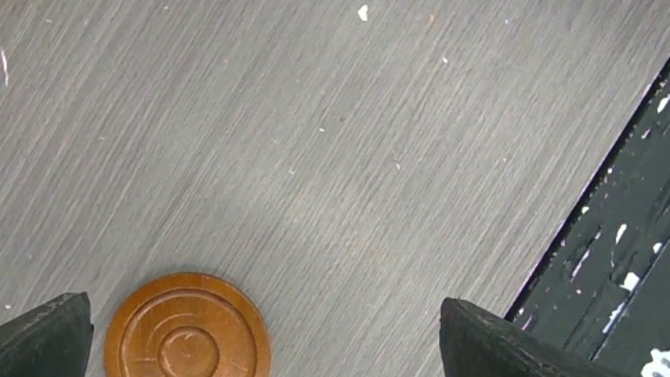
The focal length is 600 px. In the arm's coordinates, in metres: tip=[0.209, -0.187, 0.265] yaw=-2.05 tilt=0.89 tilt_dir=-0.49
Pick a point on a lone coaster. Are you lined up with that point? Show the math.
Lone coaster: pixel (187, 354)
Going straight down, the gripper lands at: (265, 268)
Gap right in the picture: about -0.053 m
Gap up in the picture: about -0.056 m
Picture right, in the arm's axes = (cos(yaw), sin(yaw)) = (cos(-2.05), sin(-2.05)) = (-0.461, -0.887)
Picture up, in the arm's axes = (-sin(yaw), cos(yaw)) = (0.887, -0.461)
Move = gap right * picture right + gap up * picture up = -0.053 * (-0.461, -0.887) + (-0.056) * (0.887, -0.461) = (-0.025, 0.073) m
New position = tip + move = (0.209, -0.187) + (-0.025, 0.073) = (0.184, -0.114) m
Length of the move = sqrt((-0.025)^2 + 0.073^2) = 0.077 m
Lined up (within 0.02 m)? 0.077 >= 0.02, so no
